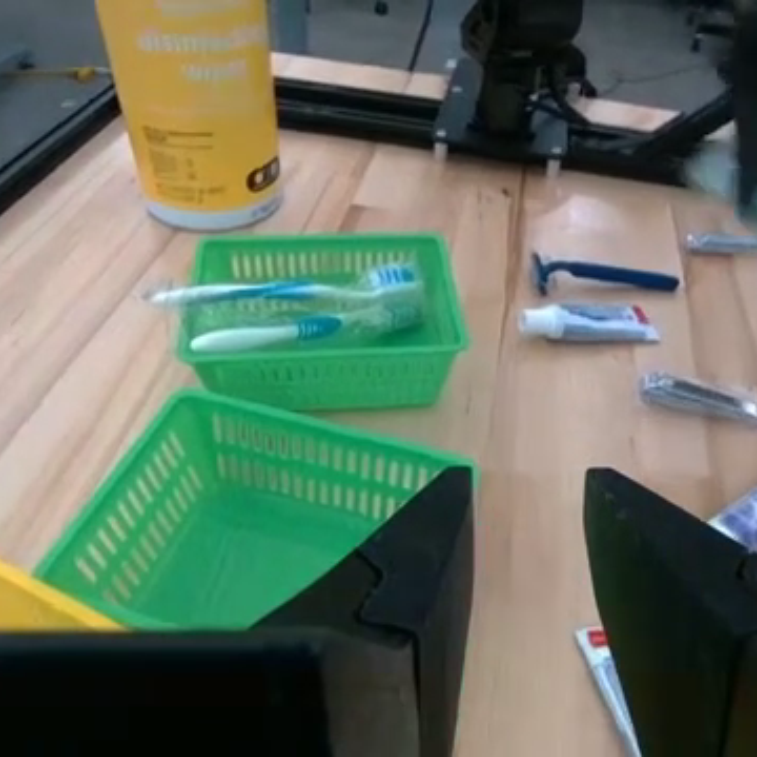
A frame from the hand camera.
Tell me whether the handle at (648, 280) is left or right of the small green plastic basket at (251, 490) in the image.
Answer:
right
gripper needs to line up with the toothpaste tube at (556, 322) — move left or right?
Answer:
right
Does sliding the small green plastic basket at (251, 490) across to the handle bring it closer to the camera or take it farther from the camera?
Answer:
farther
